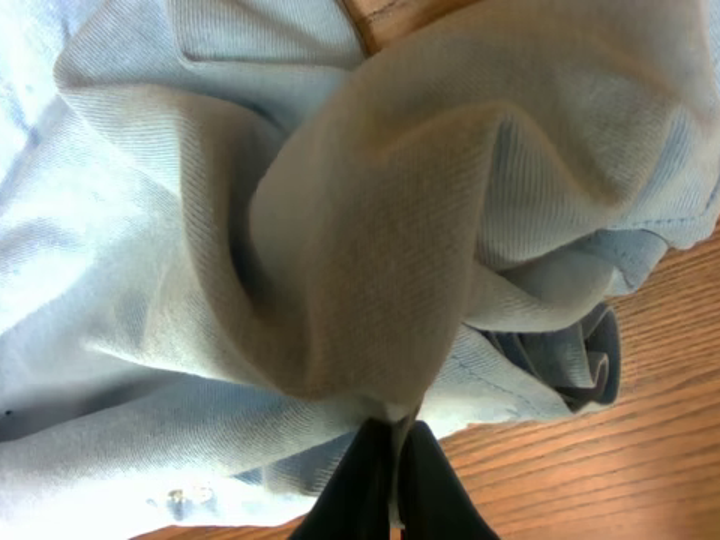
Input: Pixel [665, 482] further away than pixel [483, 507]? True or false?
Output: false
Input: Pixel [587, 471] further away than pixel [501, 41]? True or false?
Output: true
Input: Pixel [684, 300] further away than pixel [638, 399]? True or false?
Output: false
Input: How far is pixel [665, 482] from pixel [501, 41]?
Output: 0.194 metres
Input: At what distance from the camera does pixel [545, 485] appear?
Output: 0.210 metres
